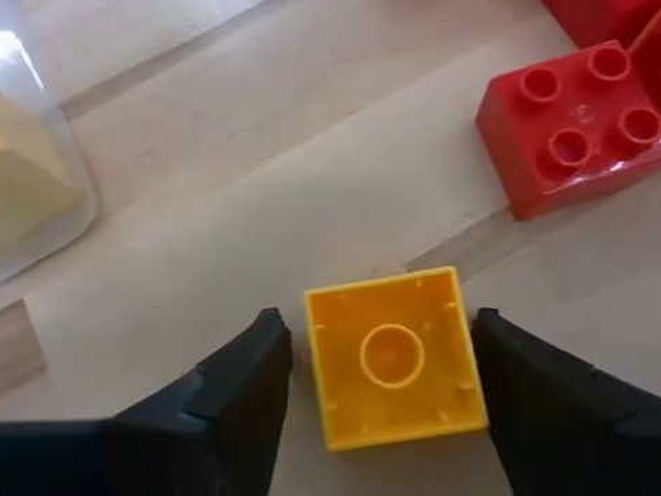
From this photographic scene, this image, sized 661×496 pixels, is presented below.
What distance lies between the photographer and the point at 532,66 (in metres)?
0.10

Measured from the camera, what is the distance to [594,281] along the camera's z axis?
108mm

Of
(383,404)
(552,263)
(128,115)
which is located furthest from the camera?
(128,115)

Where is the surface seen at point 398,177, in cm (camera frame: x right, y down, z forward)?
(1.8, -1.9, 11.9)

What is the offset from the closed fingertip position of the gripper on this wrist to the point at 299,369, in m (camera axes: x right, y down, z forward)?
(-0.020, 0.010, 0.002)

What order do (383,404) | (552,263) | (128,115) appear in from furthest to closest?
(128,115) → (552,263) → (383,404)

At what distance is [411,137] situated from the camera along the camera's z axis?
121 millimetres

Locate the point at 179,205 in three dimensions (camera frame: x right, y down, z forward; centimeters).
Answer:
(-4.2, -1.2, 12.5)

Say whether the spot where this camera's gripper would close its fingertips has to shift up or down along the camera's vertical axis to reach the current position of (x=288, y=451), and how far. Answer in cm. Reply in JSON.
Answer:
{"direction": "down", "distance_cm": 2.9}

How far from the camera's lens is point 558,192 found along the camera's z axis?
0.10 m

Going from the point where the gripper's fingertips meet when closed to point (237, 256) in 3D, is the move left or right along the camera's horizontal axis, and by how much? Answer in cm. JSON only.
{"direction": "left", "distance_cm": 3.7}

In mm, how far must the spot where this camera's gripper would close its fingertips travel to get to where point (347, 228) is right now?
28

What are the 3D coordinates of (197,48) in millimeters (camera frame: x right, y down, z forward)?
(-40, -60, 136)

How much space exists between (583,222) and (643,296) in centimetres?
2.3

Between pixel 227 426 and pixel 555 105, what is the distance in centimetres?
9.3

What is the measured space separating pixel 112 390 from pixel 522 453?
0.10 m

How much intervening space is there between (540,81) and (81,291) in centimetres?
12.8

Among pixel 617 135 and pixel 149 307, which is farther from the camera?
pixel 149 307

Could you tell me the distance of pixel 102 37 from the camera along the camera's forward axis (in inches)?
5.53

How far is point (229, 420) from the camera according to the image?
0.210 feet

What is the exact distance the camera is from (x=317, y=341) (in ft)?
0.29

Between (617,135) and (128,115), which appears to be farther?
(128,115)

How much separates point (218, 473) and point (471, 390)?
4.9cm

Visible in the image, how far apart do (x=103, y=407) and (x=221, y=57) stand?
0.338 ft

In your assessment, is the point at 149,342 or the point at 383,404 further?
the point at 149,342

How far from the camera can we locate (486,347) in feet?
0.30

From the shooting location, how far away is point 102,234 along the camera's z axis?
125mm
